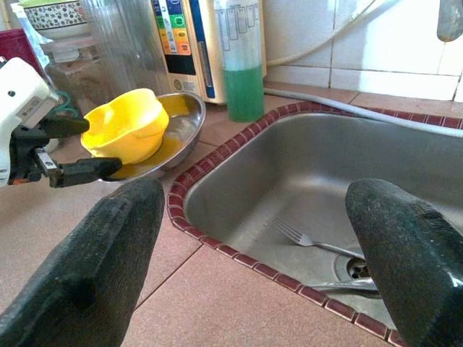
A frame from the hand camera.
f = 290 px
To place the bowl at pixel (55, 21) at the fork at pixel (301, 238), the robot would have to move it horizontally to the right in the image.
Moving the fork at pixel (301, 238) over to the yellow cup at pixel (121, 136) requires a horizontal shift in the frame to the left.
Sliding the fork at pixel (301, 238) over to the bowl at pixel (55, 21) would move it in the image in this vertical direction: up.
